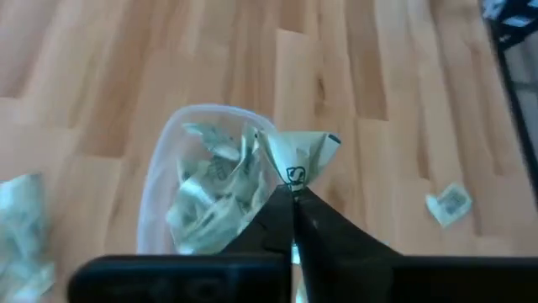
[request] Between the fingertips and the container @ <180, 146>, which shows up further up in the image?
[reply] The container @ <180, 146>
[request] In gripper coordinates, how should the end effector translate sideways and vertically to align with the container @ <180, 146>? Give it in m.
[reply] Left by 0.094 m; down by 0.023 m
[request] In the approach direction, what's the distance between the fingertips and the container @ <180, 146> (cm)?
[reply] About 14.0 cm
